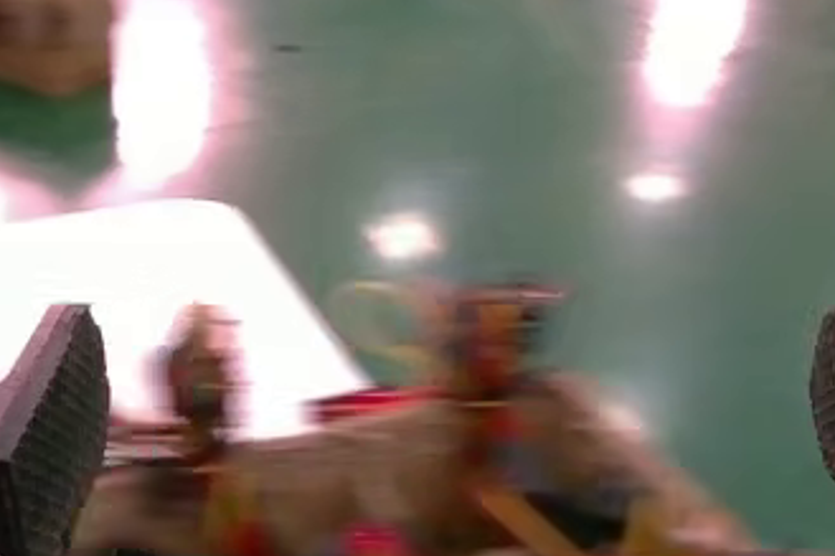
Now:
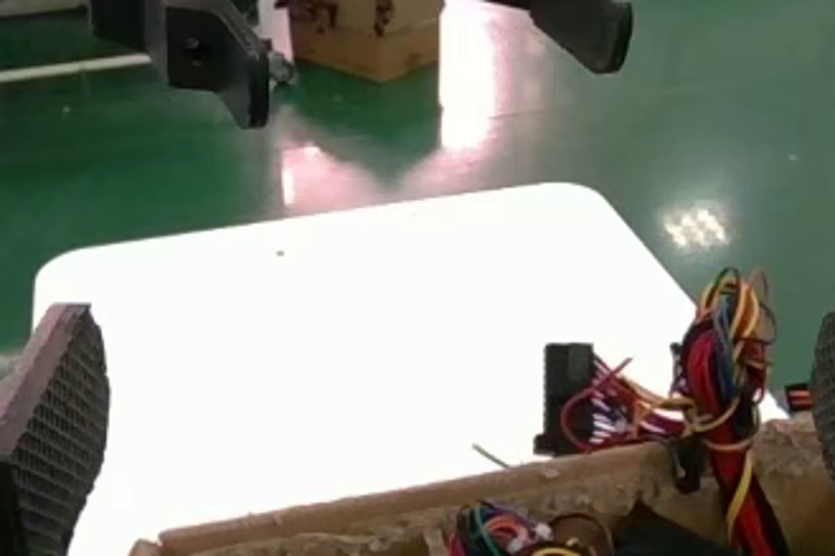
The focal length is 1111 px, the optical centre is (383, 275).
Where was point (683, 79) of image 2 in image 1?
[368, 95]
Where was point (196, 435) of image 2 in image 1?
out of view
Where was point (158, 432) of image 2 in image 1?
out of view
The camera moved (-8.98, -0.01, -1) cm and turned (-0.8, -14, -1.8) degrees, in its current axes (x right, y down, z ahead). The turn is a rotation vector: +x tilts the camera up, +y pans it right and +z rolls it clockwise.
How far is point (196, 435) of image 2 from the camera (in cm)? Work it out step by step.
In image 1: out of view, so can't triangulate
Depth ≈ 80.7 cm
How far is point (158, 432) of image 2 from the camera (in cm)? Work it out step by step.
In image 1: out of view, so can't triangulate
Depth ≈ 80.9 cm
